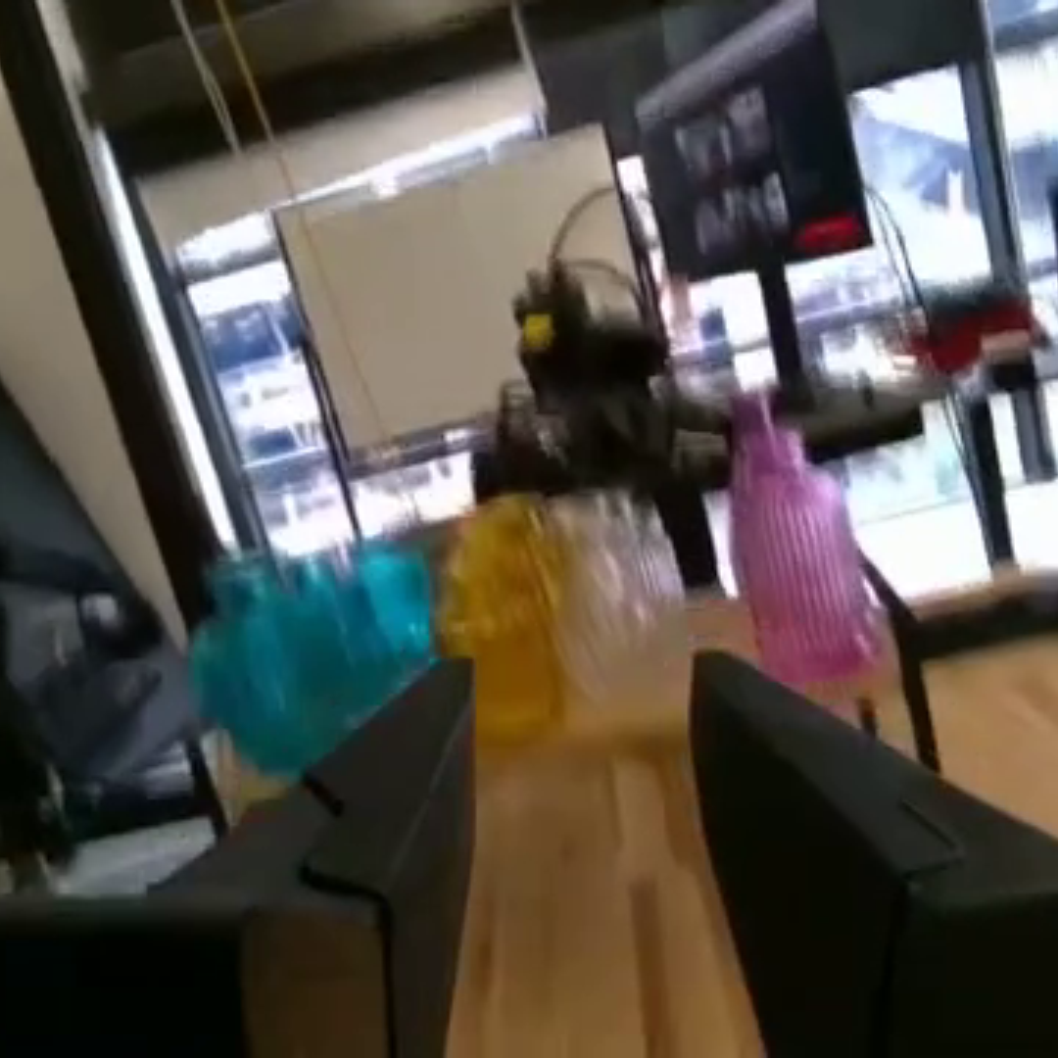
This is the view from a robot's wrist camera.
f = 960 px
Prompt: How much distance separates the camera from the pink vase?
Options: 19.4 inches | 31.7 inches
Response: 19.4 inches

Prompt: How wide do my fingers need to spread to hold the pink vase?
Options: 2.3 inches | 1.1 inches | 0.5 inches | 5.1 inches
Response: 2.3 inches

